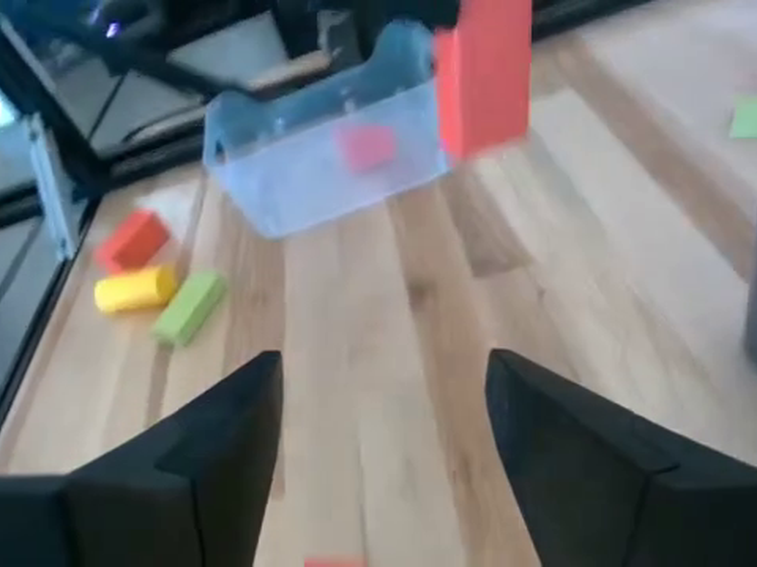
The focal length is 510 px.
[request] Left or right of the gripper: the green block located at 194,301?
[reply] left
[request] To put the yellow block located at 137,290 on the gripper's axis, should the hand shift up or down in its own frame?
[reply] down
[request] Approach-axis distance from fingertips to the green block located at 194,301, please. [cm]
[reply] about 25.5 cm
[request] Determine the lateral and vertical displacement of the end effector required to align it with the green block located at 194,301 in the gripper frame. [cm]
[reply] 11.6 cm to the left, 8.9 cm down
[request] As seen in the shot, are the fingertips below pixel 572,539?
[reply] no
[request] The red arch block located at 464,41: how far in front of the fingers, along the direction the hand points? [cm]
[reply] about 8.9 cm
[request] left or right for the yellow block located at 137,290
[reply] left
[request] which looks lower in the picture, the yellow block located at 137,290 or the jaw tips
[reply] the jaw tips
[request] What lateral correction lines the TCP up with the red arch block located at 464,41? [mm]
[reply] 31 mm to the right
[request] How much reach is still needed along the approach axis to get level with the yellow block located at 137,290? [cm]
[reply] about 27.8 cm
